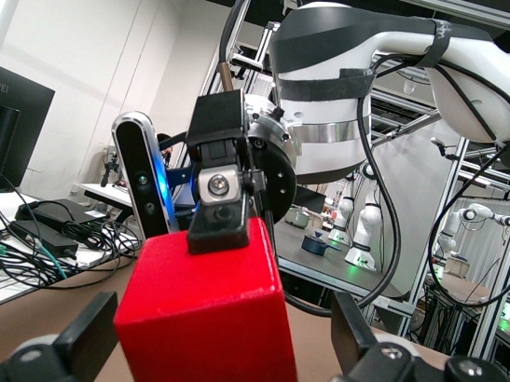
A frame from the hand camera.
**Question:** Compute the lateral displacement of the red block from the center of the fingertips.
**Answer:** 0.4 cm left

